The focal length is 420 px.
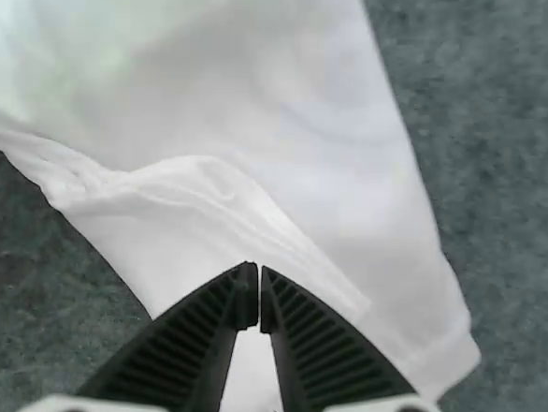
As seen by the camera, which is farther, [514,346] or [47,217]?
[514,346]

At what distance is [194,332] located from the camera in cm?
9.7

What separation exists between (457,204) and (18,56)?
186mm

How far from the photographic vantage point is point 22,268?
0.181 m

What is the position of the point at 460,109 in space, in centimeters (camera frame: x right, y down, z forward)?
(8.0, -4.1, 17.8)

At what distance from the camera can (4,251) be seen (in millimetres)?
178

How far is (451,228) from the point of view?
0.643ft

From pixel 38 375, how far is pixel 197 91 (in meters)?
0.149

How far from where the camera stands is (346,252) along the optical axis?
7.33 inches

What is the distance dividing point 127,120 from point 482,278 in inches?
7.02

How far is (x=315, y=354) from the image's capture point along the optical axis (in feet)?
0.305

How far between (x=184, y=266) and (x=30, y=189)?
67 millimetres

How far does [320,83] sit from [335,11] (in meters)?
0.027

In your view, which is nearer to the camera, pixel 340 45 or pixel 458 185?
pixel 340 45

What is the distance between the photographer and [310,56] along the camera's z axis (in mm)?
165

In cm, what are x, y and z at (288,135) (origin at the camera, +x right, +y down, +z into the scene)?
(0.6, -2.9, 17.4)

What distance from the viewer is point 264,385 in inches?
8.14

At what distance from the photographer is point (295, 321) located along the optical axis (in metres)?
0.104

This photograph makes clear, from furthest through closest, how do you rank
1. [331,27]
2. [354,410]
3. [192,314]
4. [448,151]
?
[448,151] → [331,27] → [192,314] → [354,410]

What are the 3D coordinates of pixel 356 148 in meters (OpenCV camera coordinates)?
(0.035, -0.025, 0.179)

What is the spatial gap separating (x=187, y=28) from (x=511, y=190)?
0.158 m

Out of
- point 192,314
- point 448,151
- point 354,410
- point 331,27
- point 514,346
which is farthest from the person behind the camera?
point 514,346
